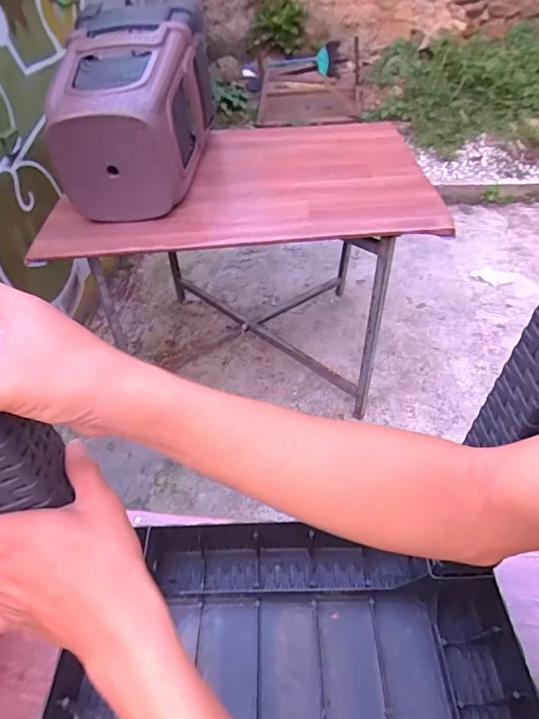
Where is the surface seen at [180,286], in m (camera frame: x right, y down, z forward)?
(-0.429, -0.351, 2.233)

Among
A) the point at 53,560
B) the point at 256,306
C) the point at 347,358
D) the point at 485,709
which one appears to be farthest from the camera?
the point at 256,306

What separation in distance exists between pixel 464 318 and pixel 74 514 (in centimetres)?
201.4

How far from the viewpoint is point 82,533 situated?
0.902 feet

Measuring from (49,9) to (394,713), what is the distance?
2.42m

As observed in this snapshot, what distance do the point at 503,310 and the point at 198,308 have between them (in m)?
1.38

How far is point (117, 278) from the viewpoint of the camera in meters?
2.49

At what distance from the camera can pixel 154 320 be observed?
2.19 m

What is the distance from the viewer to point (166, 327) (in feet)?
7.06

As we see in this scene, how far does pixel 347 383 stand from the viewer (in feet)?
5.25

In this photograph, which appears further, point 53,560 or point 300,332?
point 300,332

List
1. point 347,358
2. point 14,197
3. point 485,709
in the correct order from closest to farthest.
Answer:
1. point 485,709
2. point 14,197
3. point 347,358

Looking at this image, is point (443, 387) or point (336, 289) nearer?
point (443, 387)

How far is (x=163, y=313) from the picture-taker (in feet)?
7.27

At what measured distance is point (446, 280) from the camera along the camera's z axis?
7.332 ft

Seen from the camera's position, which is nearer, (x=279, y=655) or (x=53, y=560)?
(x=53, y=560)

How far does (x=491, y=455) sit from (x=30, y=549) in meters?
0.28

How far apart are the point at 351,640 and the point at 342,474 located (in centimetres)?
35.1

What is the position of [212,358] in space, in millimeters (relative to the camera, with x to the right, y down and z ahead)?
(-242, -4, 1976)

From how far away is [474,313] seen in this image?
204.5 centimetres

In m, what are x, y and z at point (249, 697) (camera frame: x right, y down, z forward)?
(-0.021, 0.354, 0.486)

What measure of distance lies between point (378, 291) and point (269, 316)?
853 millimetres

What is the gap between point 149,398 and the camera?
0.25 meters
